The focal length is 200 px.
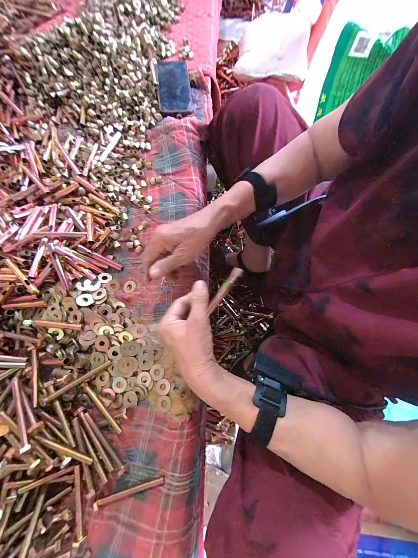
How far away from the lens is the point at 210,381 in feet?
0.713

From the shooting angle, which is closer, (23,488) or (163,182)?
(23,488)

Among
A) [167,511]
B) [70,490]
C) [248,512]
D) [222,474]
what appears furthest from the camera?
[222,474]

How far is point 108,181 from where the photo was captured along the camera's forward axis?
0.443m

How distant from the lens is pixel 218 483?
0.558 m

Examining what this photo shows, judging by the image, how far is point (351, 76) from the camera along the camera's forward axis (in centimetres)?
49.6

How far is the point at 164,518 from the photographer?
259 mm

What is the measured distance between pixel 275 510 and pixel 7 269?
52.2cm

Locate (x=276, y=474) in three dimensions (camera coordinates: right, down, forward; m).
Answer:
(0.078, 0.226, 0.213)

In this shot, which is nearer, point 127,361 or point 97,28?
point 127,361

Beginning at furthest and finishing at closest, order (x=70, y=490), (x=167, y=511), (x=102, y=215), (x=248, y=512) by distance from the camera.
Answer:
(x=102, y=215) > (x=70, y=490) > (x=167, y=511) > (x=248, y=512)

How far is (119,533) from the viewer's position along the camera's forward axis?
263mm

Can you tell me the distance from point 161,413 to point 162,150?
1.682 feet

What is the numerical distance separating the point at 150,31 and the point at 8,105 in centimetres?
39.5

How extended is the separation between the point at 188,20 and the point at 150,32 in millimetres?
120

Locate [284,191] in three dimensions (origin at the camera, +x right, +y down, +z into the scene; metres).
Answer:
(0.120, -0.135, 0.320)

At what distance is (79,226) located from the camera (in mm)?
402

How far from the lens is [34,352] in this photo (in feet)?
1.144

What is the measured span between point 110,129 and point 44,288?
378 mm

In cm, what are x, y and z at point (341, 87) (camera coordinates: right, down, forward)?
(33.3, -47.6, 52.1)

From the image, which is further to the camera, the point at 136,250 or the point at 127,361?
the point at 136,250

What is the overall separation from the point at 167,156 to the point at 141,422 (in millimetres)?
510

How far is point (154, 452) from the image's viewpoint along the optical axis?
294 mm
